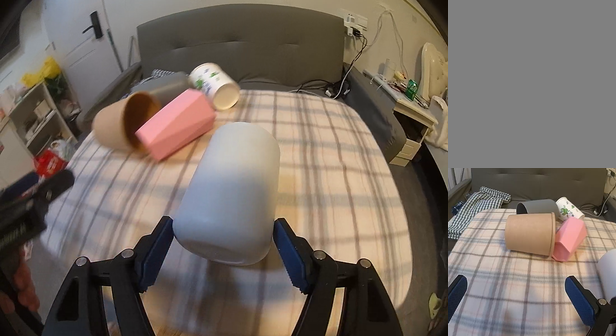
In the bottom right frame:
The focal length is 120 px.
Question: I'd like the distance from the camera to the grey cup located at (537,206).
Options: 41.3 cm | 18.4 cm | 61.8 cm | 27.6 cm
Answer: 27.6 cm

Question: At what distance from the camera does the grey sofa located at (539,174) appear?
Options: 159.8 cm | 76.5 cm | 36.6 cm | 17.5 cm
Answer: 76.5 cm

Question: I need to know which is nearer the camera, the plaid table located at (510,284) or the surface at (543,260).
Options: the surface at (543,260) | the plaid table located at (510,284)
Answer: the plaid table located at (510,284)

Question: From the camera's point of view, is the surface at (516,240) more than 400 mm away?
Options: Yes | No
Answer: No

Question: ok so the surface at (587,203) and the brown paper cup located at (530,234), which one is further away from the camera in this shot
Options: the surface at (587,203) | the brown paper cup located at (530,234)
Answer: the surface at (587,203)

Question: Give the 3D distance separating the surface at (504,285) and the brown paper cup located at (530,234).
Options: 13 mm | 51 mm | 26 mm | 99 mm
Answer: 99 mm

